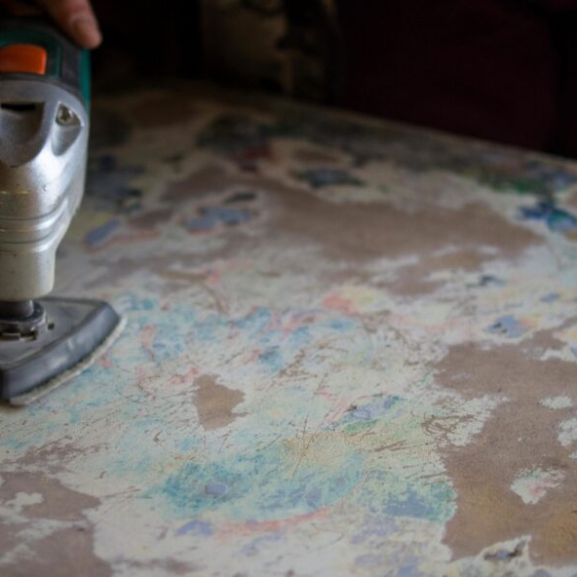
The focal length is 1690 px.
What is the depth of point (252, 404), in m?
0.805
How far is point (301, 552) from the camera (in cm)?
72.7
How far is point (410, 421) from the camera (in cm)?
79.7
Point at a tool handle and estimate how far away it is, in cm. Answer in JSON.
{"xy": [20, 54], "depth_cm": 81.5}
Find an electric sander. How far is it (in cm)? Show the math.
Location: (19, 210)
Opposite edges: (16, 402), (21, 18)
Size in pixels = √((21 − 16)² + (402 − 18)²) = 384 px
Physical size ≈ 18.2 cm
Depth = focal length × physical size ÷ size in pixels = 1690 × 18.2 ÷ 384 = 80.1 cm
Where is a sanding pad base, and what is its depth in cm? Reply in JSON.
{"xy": [18, 355], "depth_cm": 81.2}
